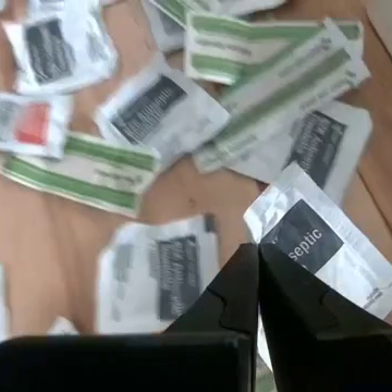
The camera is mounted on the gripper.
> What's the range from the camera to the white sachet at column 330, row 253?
11.1 cm
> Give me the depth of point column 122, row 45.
19.0 cm
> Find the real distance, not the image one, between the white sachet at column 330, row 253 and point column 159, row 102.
11.0 cm
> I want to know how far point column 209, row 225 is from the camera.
15.8 cm
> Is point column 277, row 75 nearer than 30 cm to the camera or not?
yes
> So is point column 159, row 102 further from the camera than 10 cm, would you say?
yes
